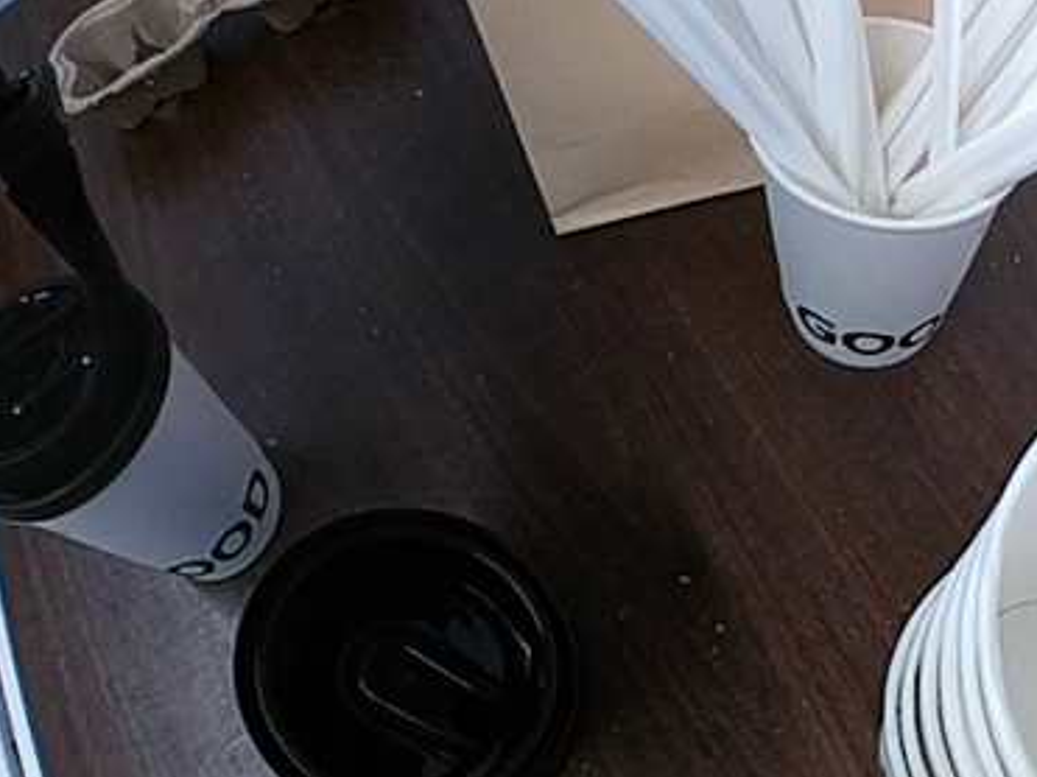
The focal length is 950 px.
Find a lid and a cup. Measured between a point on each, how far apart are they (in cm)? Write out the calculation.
Lid: pixel (409, 686), depth ≈ 24.9 cm
Cup: pixel (93, 434), depth ≈ 25.6 cm
Difference in the image plane ≈ 11.8 cm
Depth difference = 25.6 - 24.9 = 0.7 cm
Straight-line distance = sqrt(difference in the image plane^2 + depth difference^2) = sqrt(11.8^2 + 0.7^2) = 11.8 cm
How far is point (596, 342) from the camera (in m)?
0.38
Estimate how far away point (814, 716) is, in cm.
30.5
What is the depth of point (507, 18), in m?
0.30
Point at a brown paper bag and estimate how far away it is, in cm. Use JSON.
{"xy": [627, 141], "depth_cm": 35.9}
